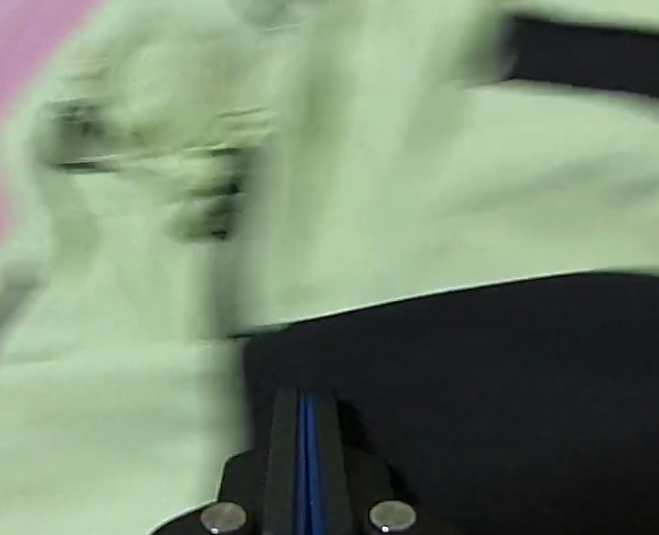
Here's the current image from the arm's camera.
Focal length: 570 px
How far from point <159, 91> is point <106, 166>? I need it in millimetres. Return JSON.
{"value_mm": 36}
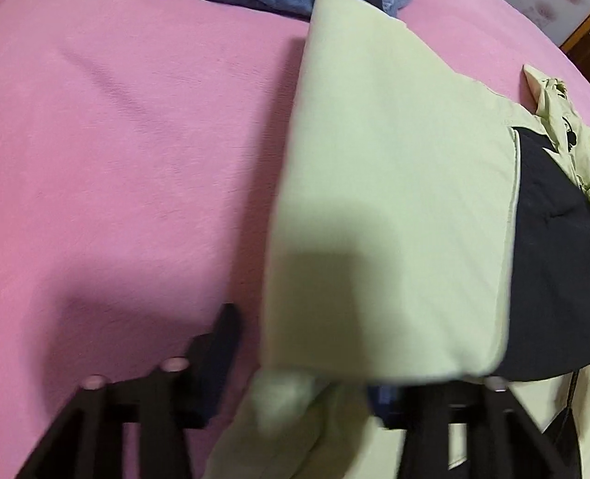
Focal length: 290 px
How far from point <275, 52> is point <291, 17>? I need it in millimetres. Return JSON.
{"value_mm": 62}
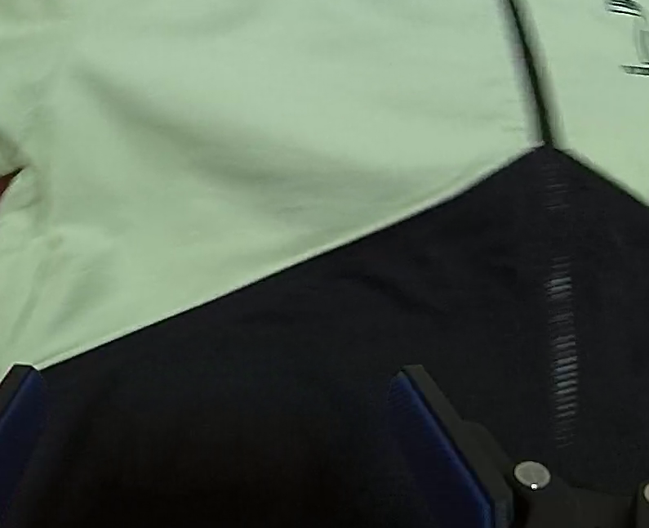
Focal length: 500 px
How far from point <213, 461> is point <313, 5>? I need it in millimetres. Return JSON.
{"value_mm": 217}
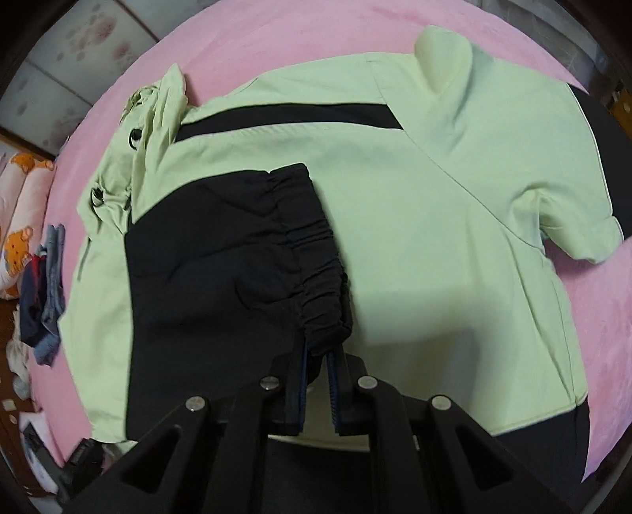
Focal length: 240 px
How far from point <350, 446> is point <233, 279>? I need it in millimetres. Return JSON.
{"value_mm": 119}
